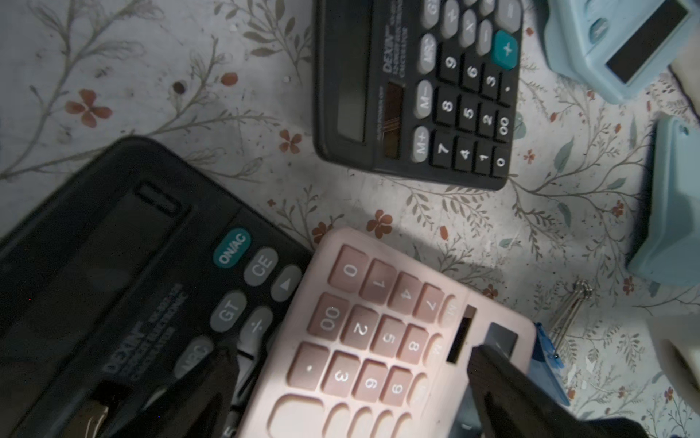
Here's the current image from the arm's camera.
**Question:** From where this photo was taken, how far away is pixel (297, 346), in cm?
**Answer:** Roughly 10.6 cm.

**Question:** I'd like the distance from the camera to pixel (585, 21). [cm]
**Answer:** Somewhere near 15.5 cm.

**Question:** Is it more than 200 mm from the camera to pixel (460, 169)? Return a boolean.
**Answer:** false

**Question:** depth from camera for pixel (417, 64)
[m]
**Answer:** Depth: 0.125 m.

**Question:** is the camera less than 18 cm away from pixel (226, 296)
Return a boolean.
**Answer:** true

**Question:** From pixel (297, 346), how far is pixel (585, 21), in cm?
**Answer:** ~24.6 cm

